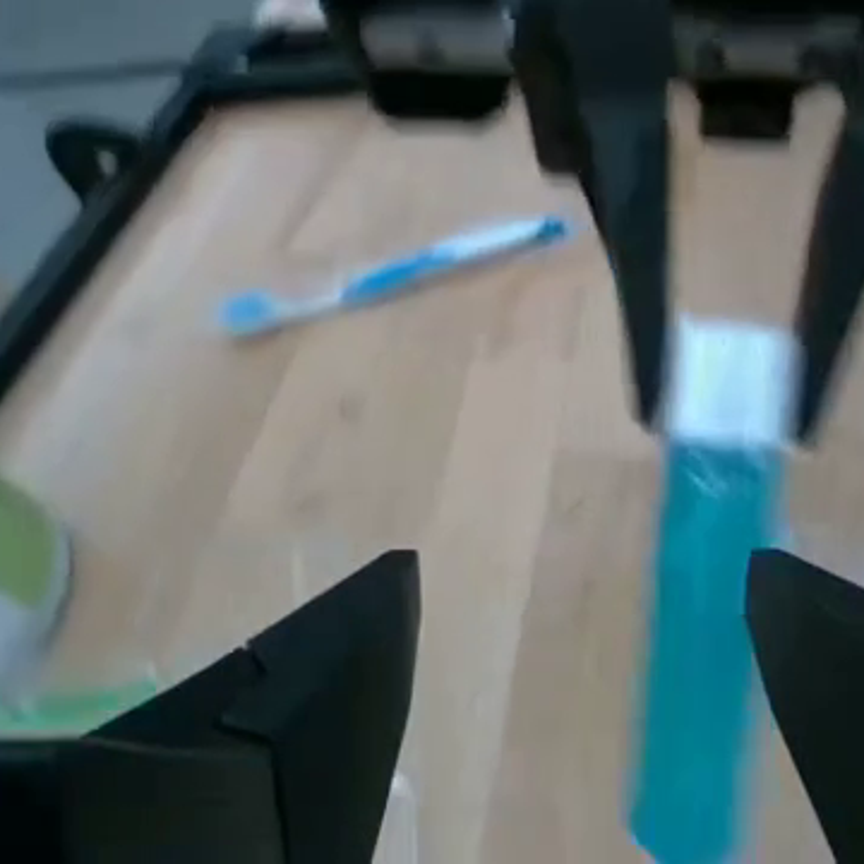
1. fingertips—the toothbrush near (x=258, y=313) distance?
0.330 m.
